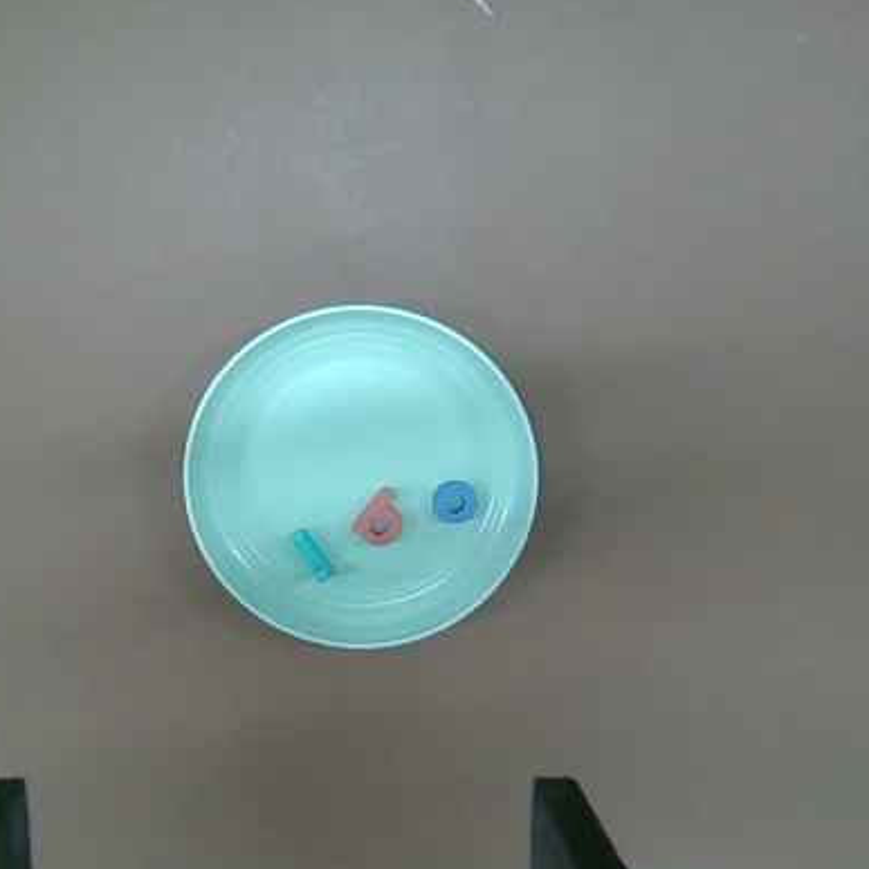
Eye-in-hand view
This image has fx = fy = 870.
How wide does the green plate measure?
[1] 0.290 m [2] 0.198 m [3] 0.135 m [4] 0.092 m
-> 2
